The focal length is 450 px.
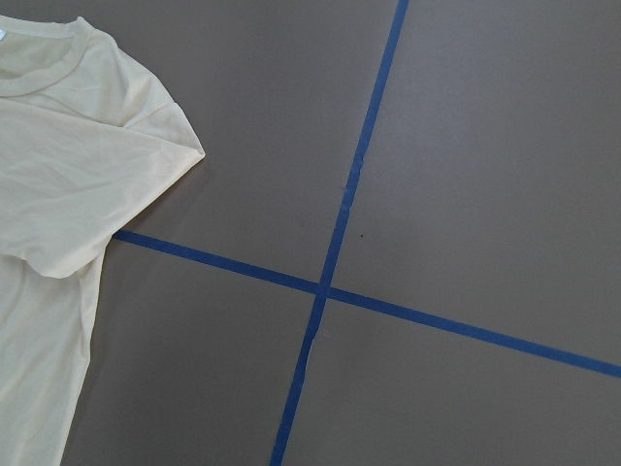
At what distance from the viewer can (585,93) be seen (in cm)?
44.2

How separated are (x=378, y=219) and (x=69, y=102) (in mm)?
314

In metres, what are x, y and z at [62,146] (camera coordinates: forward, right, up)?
(0.415, -0.230, 0.079)

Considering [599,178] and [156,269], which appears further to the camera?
[599,178]

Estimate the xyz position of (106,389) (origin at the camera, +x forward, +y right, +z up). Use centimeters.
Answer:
(37.2, -17.1, -13.1)

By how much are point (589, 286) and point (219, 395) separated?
0.34m

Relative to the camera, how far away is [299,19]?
0.45 m

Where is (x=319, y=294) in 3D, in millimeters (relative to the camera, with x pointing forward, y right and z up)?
(394, 7, -55)

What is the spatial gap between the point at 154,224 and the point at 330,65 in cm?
22.7

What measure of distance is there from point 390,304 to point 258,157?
0.18 metres

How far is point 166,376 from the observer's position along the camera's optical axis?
0.38 metres

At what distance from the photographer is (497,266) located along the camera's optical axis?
1.323 ft

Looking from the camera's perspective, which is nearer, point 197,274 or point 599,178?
point 197,274

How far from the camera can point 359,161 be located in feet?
1.38

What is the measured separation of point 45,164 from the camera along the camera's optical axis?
1.355 feet

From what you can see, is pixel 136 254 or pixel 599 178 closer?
pixel 136 254

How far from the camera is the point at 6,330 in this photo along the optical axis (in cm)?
38.1

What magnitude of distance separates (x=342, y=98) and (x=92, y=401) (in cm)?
34.7

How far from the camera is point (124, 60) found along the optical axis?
0.43 meters

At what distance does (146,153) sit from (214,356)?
0.19 metres

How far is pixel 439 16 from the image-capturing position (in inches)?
17.93
